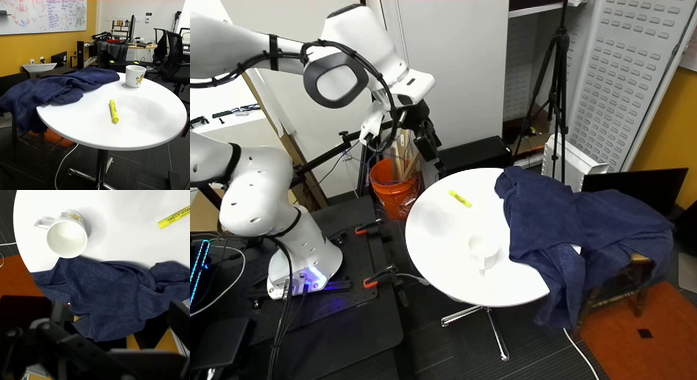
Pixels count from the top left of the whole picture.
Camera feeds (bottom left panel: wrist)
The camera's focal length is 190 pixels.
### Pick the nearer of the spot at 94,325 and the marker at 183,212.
The marker at 183,212.

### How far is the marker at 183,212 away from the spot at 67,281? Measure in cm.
34.3 centimeters.

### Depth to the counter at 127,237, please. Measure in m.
0.532 meters.

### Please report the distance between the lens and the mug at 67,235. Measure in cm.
51.2 centimeters.

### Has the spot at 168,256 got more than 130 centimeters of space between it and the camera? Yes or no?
No.

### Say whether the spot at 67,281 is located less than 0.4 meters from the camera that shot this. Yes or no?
No.

